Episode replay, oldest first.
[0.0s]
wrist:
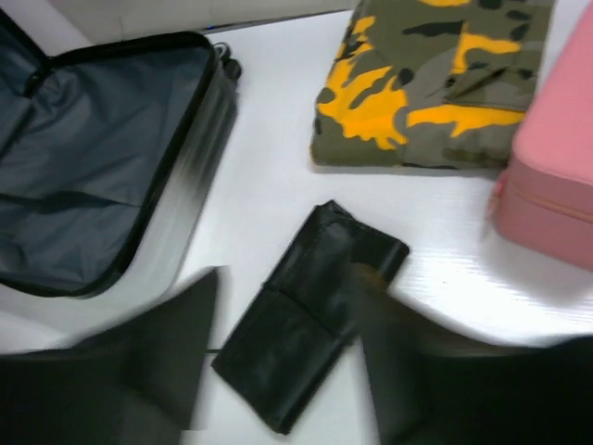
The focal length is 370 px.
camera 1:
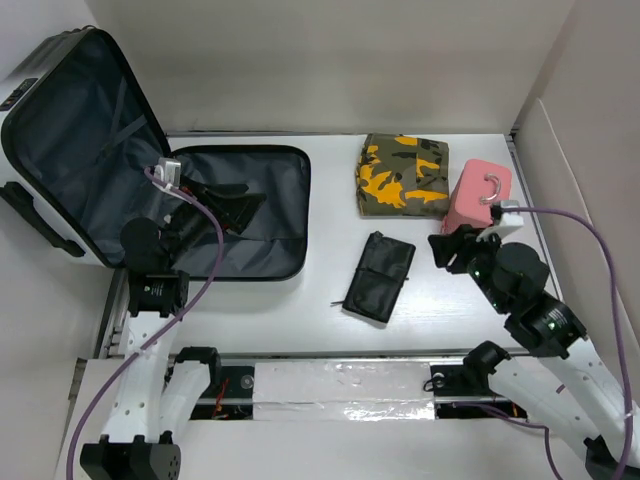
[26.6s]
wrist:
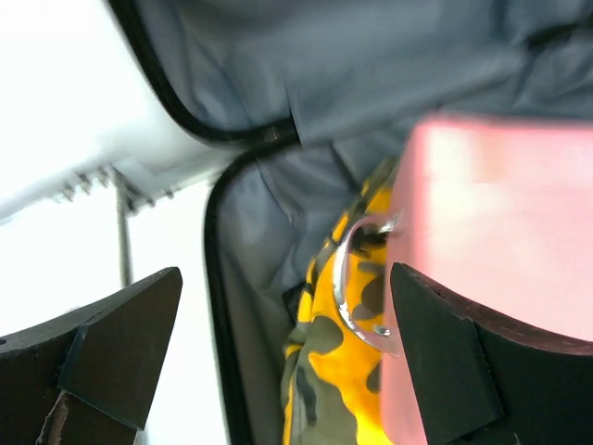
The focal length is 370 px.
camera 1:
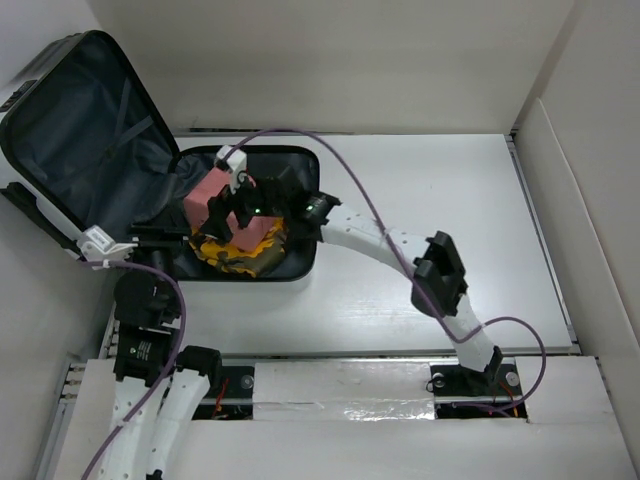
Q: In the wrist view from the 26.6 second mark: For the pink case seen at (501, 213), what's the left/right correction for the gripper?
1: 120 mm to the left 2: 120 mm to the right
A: 2
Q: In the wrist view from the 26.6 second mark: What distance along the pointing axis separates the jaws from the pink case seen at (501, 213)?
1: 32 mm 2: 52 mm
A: 2
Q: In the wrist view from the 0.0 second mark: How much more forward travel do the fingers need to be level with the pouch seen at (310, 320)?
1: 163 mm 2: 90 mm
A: 2
